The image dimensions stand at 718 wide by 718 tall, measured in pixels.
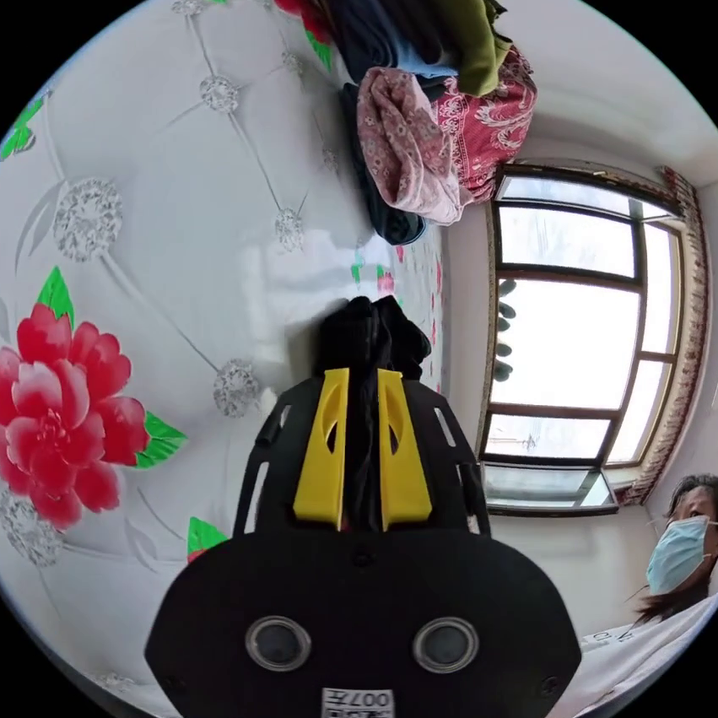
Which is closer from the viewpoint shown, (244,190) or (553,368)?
(244,190)

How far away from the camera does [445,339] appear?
1.674 metres

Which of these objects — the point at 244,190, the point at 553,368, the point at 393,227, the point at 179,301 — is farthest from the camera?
the point at 553,368

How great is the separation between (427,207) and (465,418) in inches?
73.61

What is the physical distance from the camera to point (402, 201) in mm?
204

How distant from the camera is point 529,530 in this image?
146.6 centimetres

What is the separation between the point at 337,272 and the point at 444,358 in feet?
5.115

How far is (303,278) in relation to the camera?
0.593 ft

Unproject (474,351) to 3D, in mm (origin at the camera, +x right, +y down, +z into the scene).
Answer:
(859, -65, 1644)

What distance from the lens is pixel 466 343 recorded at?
1.660 m

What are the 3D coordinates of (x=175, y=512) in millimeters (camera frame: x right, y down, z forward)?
(-94, 75, 82)

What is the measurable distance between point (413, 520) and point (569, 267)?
7.408 ft

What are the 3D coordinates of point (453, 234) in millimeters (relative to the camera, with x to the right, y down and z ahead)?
(670, -907, 1503)

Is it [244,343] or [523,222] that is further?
[523,222]

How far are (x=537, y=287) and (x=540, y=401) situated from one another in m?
0.998

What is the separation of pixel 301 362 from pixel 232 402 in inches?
2.76

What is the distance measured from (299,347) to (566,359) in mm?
2282

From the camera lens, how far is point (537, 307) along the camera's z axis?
62.29 inches

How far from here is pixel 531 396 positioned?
1.765 metres

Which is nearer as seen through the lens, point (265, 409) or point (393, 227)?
point (265, 409)

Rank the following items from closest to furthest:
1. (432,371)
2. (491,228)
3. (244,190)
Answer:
1. (244,190)
2. (432,371)
3. (491,228)

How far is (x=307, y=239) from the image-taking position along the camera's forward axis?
18.0 cm

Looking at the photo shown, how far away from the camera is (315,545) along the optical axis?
0.151ft
